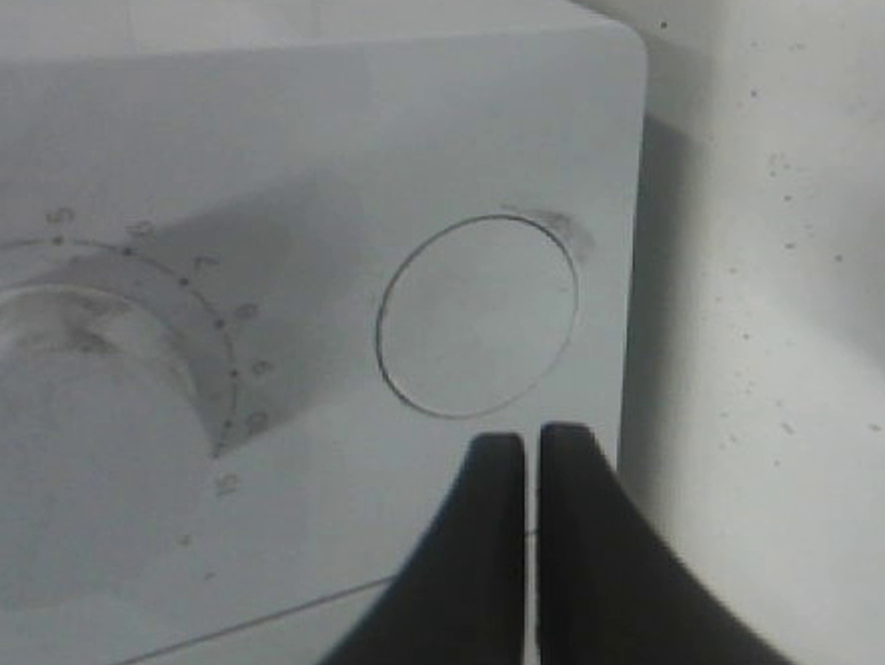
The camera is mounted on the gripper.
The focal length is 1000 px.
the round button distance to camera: 15.6 cm
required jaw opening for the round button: 3.3 cm
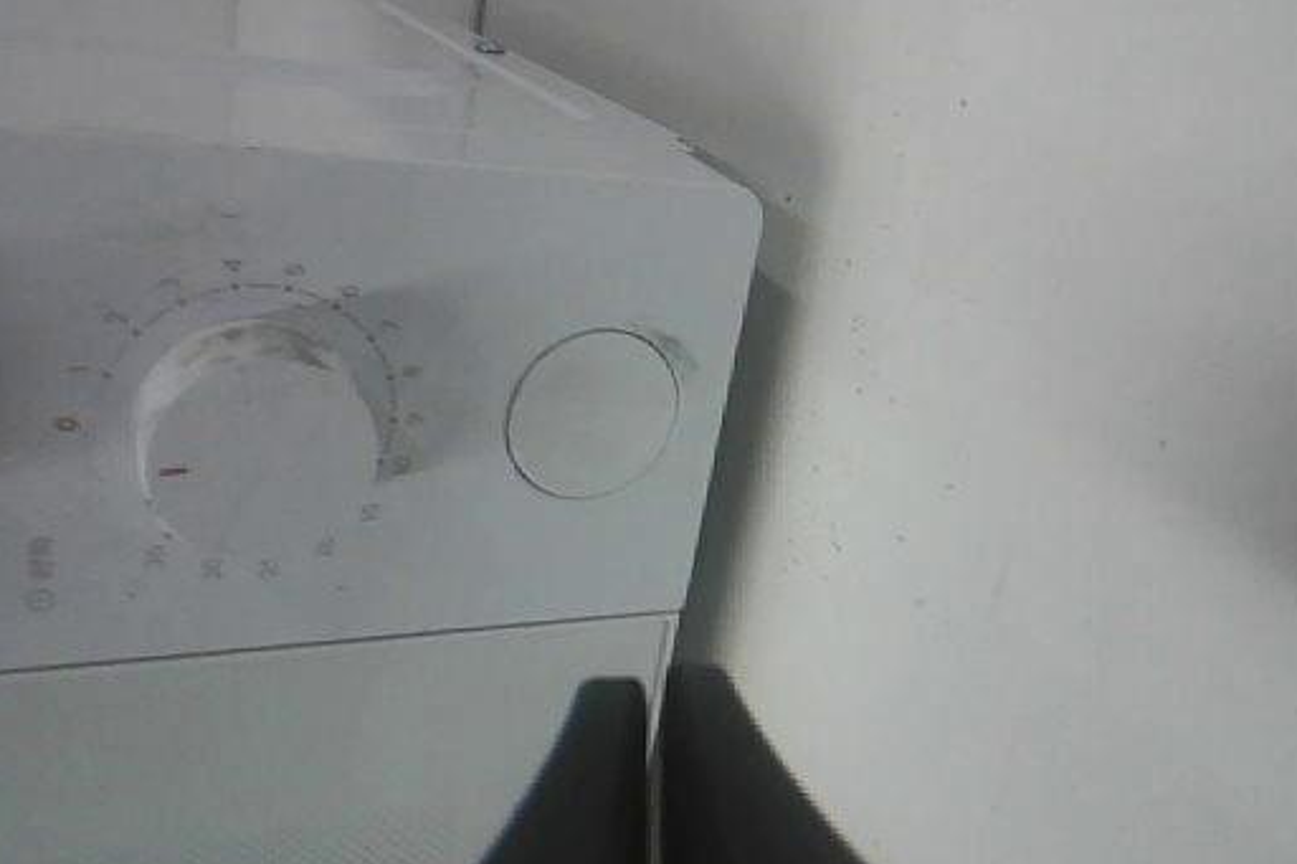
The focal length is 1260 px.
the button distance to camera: 23.8 cm
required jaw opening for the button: 3.4 cm
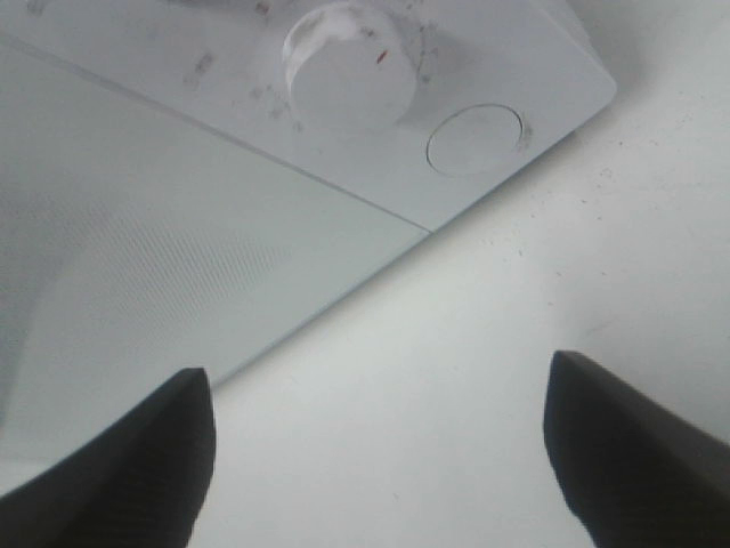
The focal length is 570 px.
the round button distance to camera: 20.8 cm
